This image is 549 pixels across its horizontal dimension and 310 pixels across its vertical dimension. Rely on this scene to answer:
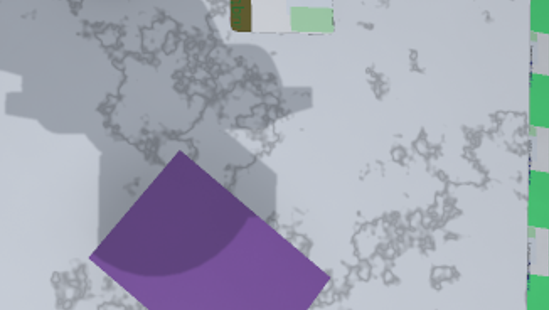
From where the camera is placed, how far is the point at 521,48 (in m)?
0.313

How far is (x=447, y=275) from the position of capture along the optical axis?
0.283 metres

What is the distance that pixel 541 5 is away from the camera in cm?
112.7

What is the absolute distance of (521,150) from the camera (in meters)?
0.304

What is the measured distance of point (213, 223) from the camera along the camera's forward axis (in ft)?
0.604

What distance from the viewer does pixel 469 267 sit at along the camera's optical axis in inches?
11.30

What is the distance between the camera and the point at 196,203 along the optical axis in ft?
0.602

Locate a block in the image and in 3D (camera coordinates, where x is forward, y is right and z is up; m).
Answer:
(211, 270), at (0.182, -0.022, -0.038)

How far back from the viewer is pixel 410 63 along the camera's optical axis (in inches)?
11.56
